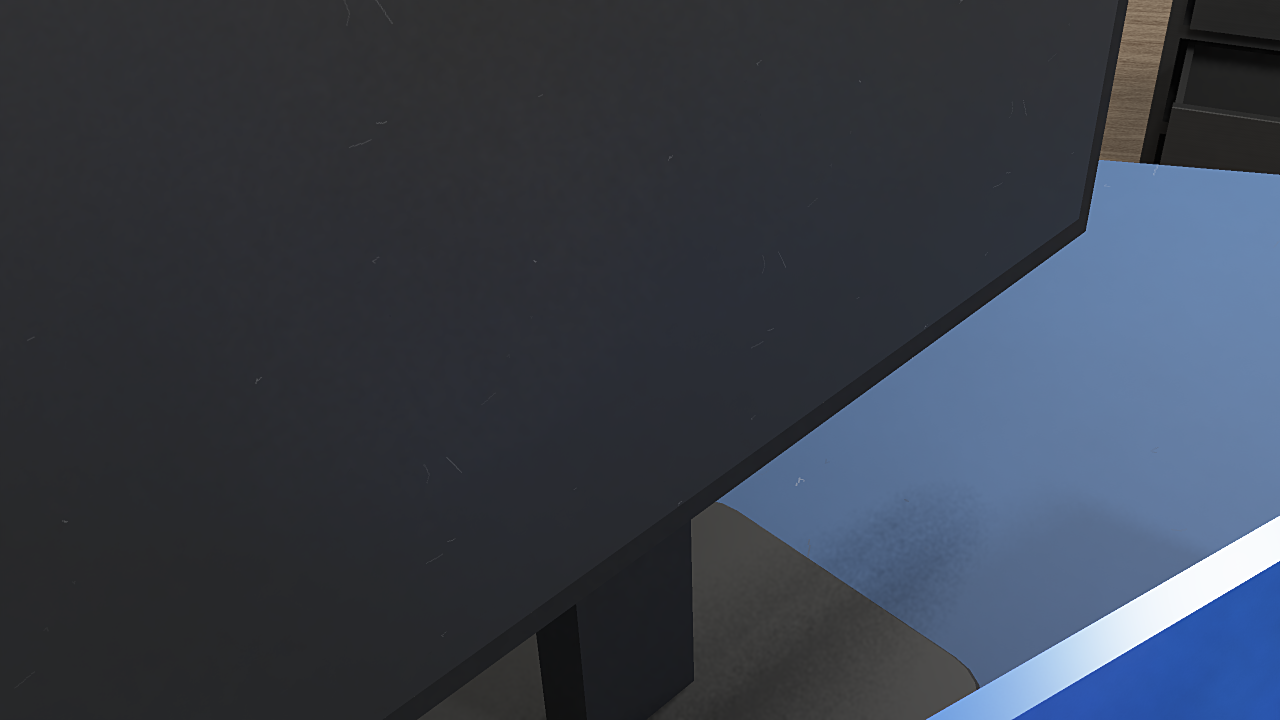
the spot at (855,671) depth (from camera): 576 mm
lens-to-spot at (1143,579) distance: 622 mm
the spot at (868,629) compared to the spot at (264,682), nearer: The spot at (264,682)
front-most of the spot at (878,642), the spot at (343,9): The spot at (343,9)
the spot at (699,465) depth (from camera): 488 mm
